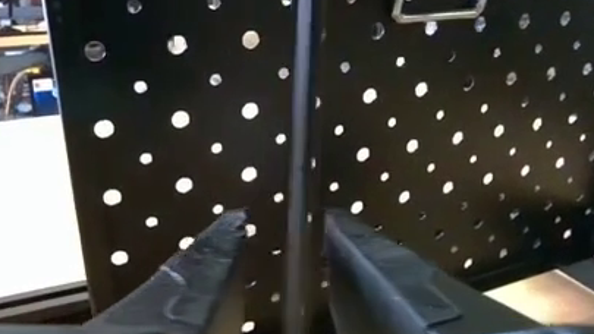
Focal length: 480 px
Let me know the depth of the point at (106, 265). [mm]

The point at (106, 265) sits about 164 millimetres away.

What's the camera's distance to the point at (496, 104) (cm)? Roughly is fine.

It's 23 centimetres away.

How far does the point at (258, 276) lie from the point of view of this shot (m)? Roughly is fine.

0.20 metres or so.

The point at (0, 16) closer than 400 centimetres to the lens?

yes

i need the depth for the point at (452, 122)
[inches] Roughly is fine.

I'd say 9 inches.

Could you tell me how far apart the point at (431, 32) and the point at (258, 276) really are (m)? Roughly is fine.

~0.12 metres

